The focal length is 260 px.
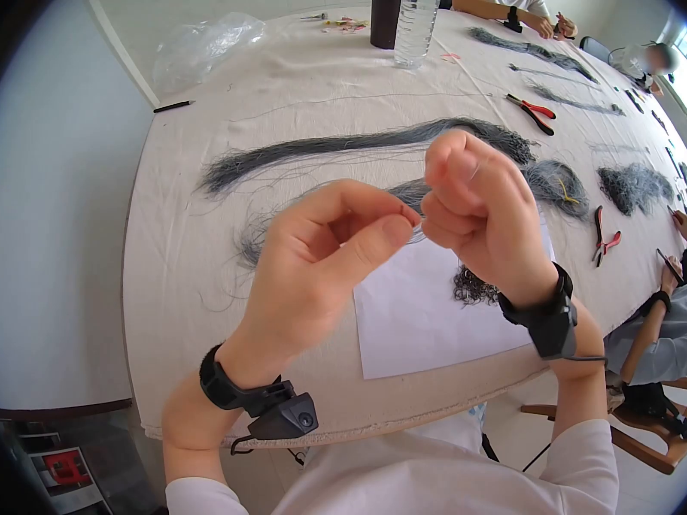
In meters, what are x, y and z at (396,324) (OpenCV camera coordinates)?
(0.058, 0.074, 0.281)

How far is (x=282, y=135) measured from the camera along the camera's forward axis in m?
0.361

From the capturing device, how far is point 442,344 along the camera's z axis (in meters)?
0.272

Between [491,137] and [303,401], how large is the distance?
438mm

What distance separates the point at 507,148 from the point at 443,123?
0.114m

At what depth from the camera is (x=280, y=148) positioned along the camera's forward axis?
1.156 feet

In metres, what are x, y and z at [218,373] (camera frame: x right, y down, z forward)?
(-0.088, 0.080, 0.155)

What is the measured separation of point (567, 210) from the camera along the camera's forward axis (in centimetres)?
30.5

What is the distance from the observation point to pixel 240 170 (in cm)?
34.1

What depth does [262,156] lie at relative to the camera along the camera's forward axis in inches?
13.57

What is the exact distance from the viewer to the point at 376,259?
5.21 inches

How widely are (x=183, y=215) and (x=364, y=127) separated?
29.9 cm

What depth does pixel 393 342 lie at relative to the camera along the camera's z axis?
0.276 meters

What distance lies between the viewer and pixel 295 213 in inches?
5.60

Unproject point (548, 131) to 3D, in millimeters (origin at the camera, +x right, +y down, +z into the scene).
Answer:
(394, -249, 349)
